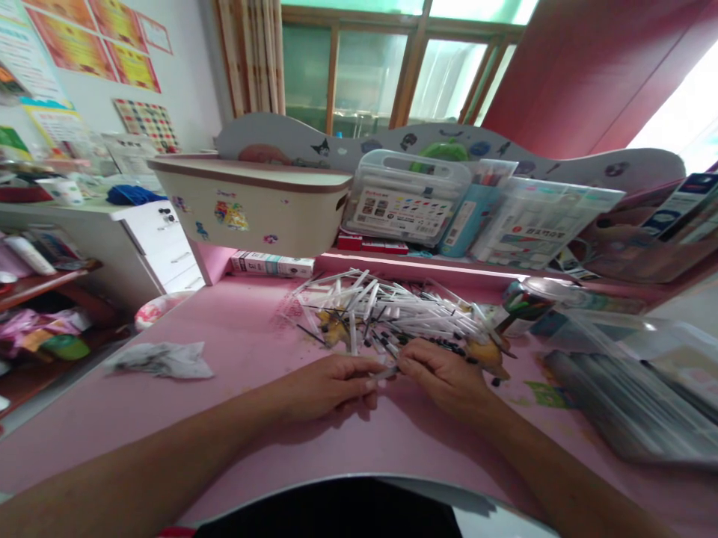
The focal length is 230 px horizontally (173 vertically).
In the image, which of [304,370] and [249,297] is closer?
[304,370]

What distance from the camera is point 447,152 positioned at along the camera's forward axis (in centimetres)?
35.3

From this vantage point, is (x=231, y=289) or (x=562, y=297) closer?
(x=562, y=297)

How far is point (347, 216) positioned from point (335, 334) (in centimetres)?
25.6

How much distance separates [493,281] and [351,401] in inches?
22.55

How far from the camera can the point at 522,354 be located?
1.306ft

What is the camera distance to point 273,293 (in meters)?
0.459

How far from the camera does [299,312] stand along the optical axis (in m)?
0.416

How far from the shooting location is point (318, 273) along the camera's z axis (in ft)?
1.798

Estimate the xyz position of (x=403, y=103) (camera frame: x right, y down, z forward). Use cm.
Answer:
(35.4, -176.1, 183.3)

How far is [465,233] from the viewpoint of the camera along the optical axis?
37.7 cm

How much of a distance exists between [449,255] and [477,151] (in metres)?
0.214

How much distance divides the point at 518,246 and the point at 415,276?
23.4cm

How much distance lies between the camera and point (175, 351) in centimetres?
30.2

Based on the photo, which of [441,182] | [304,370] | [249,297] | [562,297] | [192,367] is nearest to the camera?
[304,370]

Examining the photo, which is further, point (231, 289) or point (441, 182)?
point (231, 289)

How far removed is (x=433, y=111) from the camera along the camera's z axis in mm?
2708

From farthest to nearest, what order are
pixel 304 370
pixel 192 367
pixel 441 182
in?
pixel 441 182, pixel 192 367, pixel 304 370

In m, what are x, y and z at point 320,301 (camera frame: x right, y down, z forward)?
(-0.075, 0.083, 0.448)

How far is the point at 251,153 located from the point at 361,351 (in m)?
0.469

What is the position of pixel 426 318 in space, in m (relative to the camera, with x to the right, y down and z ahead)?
(0.118, 0.114, 0.418)

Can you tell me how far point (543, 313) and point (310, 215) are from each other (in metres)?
0.413

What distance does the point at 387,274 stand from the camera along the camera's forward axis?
0.555 meters
